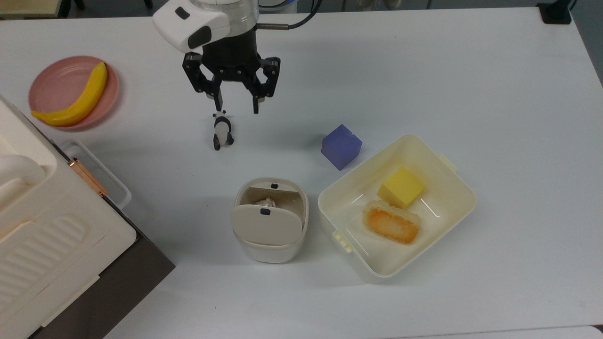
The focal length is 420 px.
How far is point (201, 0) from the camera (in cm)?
48.4
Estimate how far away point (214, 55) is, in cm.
56.0
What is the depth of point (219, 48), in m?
0.546
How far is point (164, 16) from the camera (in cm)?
49.8
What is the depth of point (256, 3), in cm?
51.6
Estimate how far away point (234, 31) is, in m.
0.517
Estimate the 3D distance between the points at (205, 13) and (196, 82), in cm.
16.1
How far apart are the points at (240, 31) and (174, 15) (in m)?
0.079
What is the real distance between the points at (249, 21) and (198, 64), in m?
0.131
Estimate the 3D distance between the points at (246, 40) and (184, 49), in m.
0.088
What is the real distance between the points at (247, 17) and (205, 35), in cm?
5.6
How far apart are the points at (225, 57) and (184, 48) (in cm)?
7.3
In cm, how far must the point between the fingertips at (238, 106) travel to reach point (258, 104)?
4.0
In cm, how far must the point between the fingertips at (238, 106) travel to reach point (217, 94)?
4.3
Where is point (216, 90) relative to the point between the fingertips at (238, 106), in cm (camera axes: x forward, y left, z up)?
-4.8, 2.6, 1.8
